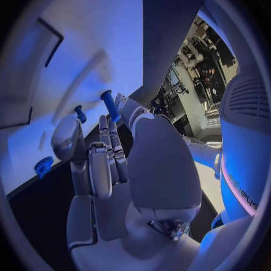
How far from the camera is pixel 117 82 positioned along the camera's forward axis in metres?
0.123

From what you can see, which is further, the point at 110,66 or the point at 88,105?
the point at 88,105

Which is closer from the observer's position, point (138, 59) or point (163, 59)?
point (138, 59)

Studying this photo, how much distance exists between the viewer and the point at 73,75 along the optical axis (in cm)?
5.6

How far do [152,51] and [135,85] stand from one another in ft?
0.290

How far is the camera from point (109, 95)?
0.117 meters

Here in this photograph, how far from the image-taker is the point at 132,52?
8.5 centimetres

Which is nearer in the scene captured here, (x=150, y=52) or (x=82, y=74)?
(x=82, y=74)

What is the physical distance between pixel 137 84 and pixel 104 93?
10.6cm

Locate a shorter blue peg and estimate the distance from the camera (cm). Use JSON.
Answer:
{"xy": [79, 113], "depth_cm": 9.4}

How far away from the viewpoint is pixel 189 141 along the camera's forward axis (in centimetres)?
42.4

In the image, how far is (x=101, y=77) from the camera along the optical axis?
0.086 meters

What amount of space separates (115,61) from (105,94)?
4.8cm

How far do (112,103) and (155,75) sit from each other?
172 mm

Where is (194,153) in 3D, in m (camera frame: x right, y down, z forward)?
(0.346, 0.083, 0.378)

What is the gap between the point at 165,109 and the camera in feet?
1.933

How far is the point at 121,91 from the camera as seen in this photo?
6.23 inches

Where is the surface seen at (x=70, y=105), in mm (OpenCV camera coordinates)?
(-85, -33, 78)
